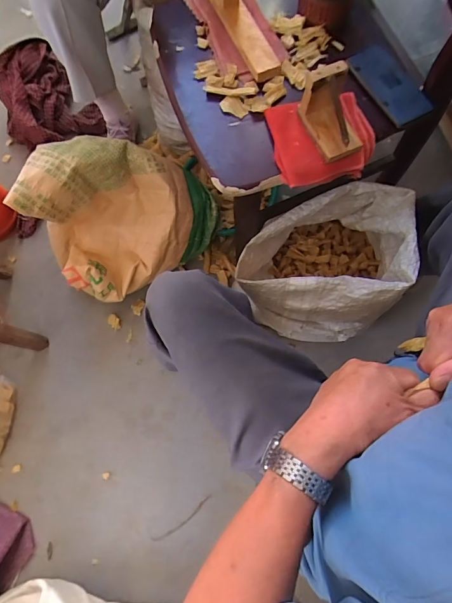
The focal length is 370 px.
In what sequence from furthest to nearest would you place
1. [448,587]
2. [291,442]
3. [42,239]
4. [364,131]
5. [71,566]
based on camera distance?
[42,239] → [71,566] → [364,131] → [291,442] → [448,587]

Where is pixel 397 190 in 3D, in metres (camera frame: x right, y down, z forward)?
(0.348, -0.227, 0.746)

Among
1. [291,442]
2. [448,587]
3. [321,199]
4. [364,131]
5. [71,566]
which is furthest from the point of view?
[71,566]

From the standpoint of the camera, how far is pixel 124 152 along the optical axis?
0.730m

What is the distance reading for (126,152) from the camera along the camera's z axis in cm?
73.5

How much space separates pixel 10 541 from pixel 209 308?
2.478ft

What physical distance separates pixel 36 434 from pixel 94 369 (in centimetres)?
20.2

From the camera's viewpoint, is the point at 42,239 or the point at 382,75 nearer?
the point at 382,75

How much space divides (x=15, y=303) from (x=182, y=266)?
1.588 feet

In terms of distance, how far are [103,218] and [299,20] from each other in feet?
1.891

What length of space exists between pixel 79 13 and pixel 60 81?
48.1 cm

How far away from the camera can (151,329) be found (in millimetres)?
525

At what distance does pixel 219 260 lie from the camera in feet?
3.284

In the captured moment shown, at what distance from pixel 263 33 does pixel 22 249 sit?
0.806 metres

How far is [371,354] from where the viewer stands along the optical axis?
95.4 cm

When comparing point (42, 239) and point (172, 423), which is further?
point (42, 239)

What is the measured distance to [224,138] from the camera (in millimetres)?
605

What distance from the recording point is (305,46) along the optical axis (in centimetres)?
66.1

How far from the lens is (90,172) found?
2.335 ft

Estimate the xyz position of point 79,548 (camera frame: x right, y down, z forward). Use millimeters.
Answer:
(-338, 569, 844)

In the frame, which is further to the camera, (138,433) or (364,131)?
(138,433)

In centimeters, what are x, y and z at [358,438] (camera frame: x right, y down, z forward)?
(10.5, 10.9, 29.1)

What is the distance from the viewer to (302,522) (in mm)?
267
